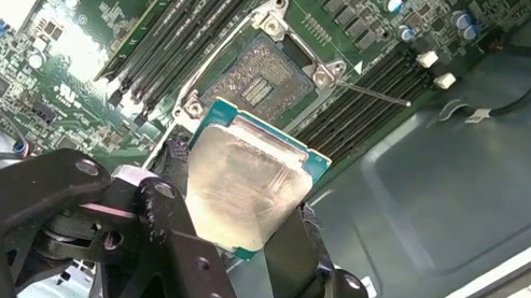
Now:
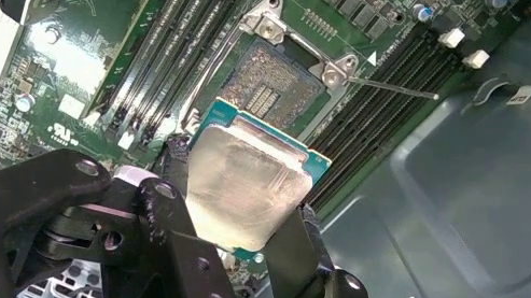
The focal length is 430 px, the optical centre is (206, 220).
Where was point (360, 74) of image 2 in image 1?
[346, 79]
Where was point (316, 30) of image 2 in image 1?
[313, 34]
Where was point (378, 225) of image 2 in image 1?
[345, 215]
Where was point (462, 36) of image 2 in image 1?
[436, 58]
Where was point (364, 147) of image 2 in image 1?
[341, 146]
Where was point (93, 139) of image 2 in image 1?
[96, 104]
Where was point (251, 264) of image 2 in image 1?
hidden
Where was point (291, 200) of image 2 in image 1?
moved
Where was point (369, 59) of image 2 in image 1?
[356, 67]
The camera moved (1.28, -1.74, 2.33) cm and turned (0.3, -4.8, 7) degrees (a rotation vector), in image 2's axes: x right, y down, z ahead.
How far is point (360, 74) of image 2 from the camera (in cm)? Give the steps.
Same point in image 1: (346, 79)
Lens distortion: small
With the camera's turn undone = (346, 79) rotated by (-0.3, 4.8, -7) degrees = (368, 59)
Parallax in y = 59 - 74 = -15 px
Pixels from centre = 59 - 220 = -161 px
Depth = (focal length * move down - pixels from centre * move ahead) / parallax = (430 * (-1.74) - (-161) * 2.33) / (-15) = (-748.2 - (-375.13)) / (-15) = -373.07 / (-15) = 24.9 cm
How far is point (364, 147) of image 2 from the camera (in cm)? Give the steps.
Same point in image 1: (341, 146)
Lens distortion: small
With the camera's turn undone = (341, 146) rotated by (-0.3, 4.8, -7) degrees = (371, 128)
Parallax in y = 128 - 147 = -19 px
Pixels from centre = 128 - 220 = -92 px
Depth = (focal length * move down - pixels from centre * move ahead) / parallax = (430 * (-1.74) - (-92) * 2.33) / (-19) = (-748.2 - (-214.36)) / (-19) = -533.84 / (-19) = 28.1 cm
